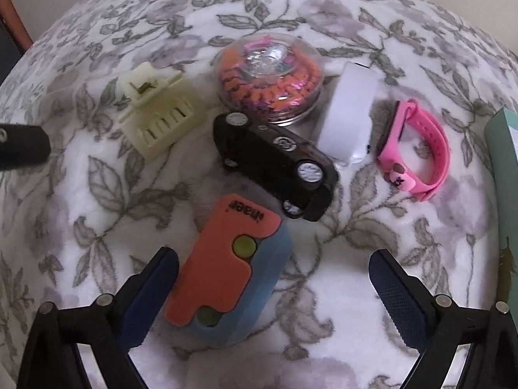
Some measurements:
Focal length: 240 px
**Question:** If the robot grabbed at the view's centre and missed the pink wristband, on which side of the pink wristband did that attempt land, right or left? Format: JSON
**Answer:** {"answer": "left"}

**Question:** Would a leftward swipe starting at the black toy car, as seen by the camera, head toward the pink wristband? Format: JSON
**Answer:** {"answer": "no"}

